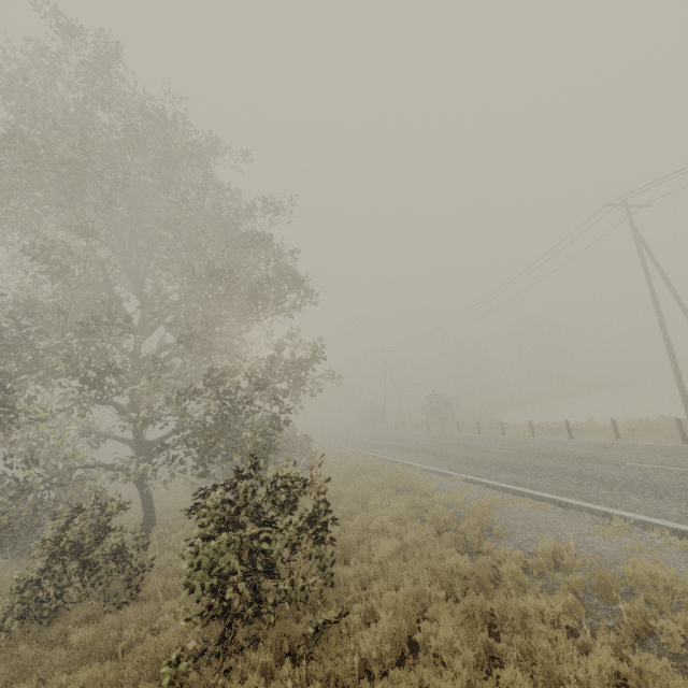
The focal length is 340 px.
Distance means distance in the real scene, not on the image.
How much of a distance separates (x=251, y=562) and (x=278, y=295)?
10.8 m

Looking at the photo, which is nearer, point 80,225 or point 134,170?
point 80,225

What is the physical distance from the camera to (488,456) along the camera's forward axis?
54.0 ft

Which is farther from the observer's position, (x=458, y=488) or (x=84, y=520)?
(x=458, y=488)

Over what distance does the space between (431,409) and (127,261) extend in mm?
32491

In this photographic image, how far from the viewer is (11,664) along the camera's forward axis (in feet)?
20.8

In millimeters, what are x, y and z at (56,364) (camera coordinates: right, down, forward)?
(-9483, 691, 11344)

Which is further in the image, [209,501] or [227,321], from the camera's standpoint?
[227,321]

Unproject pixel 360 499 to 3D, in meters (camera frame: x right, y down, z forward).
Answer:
(0.63, 5.91, 13.09)

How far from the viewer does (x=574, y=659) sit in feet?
13.7

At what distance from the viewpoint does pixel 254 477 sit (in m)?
6.55

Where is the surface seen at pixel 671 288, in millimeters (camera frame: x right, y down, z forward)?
(17589, -2975, 18484)

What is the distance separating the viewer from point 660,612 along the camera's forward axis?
16.7ft

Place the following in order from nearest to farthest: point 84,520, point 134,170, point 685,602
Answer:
point 685,602 → point 84,520 → point 134,170

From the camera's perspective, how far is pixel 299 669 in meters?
5.20

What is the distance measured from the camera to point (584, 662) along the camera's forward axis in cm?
425

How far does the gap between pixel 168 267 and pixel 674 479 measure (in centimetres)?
1924

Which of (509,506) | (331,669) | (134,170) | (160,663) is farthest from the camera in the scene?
(134,170)

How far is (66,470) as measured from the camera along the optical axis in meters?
11.5

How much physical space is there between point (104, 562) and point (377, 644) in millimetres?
7049

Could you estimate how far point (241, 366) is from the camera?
15609mm

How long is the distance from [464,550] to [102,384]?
11.2 metres
